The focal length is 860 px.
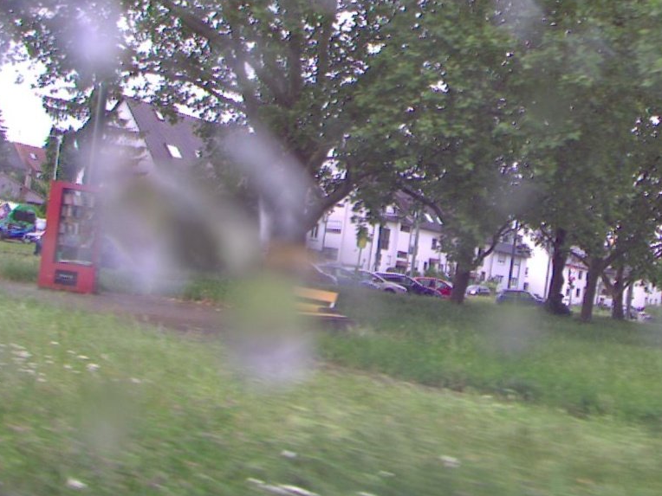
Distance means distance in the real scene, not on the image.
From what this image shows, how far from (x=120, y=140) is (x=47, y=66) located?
47.6 m

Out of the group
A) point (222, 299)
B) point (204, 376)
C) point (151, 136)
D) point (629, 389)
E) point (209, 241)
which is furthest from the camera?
point (209, 241)

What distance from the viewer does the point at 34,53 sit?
74.0ft

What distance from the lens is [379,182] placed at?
2167 centimetres

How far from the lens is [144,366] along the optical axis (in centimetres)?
780

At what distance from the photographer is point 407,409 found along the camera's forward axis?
6.54m

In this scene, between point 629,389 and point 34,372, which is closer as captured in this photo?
point 34,372

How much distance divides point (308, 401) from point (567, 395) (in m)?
5.18

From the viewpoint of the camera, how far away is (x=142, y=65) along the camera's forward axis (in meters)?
27.6

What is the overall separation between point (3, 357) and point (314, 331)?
8.73 m

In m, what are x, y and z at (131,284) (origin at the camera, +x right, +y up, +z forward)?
(-4.67, -0.85, 21.37)

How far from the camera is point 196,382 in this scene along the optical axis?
7125 millimetres

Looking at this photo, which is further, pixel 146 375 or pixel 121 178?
pixel 121 178

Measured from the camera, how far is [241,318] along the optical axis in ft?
61.0

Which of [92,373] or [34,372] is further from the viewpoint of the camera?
[92,373]

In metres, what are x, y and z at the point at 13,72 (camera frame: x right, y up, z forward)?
(-8.62, 4.65, 25.40)

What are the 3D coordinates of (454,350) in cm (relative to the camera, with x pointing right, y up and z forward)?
(212, -167, 1435)

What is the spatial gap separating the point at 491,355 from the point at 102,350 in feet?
28.1

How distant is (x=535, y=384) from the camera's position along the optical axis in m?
11.0

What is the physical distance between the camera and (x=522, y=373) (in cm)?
1196

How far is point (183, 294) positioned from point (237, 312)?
1502 mm

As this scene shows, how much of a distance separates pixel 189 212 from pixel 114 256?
3945cm

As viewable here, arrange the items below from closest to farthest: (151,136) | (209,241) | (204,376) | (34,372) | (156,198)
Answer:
1. (34,372)
2. (204,376)
3. (151,136)
4. (156,198)
5. (209,241)
